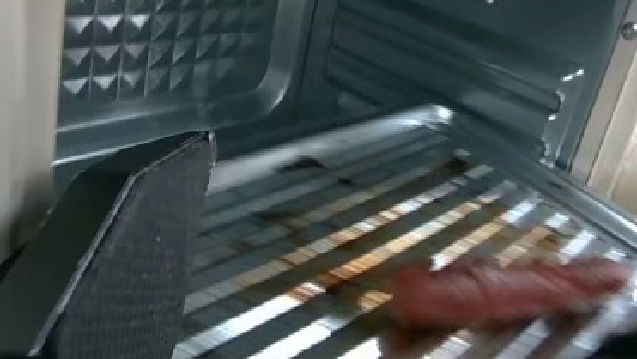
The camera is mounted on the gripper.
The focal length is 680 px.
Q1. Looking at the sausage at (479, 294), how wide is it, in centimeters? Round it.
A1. 2 centimeters

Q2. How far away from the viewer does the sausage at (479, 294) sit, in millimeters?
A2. 218 millimeters

